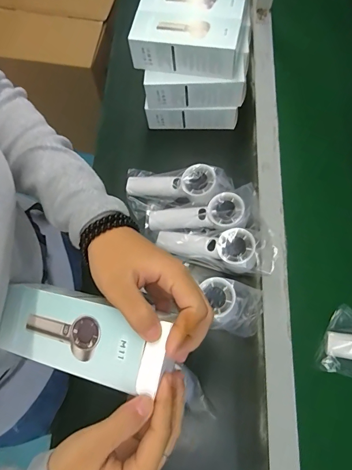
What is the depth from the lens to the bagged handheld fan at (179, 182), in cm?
59.6
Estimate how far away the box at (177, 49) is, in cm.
54.8
